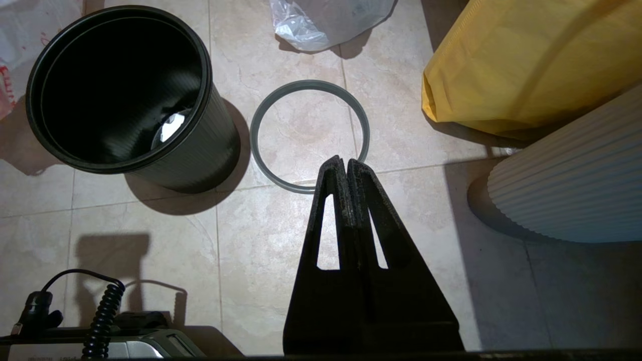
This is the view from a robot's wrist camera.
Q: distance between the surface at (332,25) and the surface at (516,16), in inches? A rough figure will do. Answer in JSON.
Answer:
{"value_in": 16}
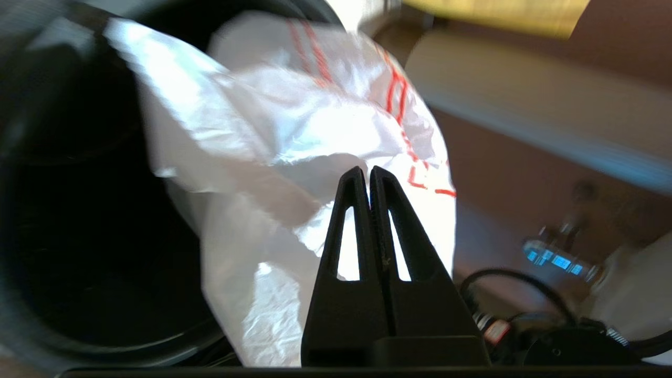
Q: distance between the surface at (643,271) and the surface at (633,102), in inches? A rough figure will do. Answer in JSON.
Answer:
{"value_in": 15}
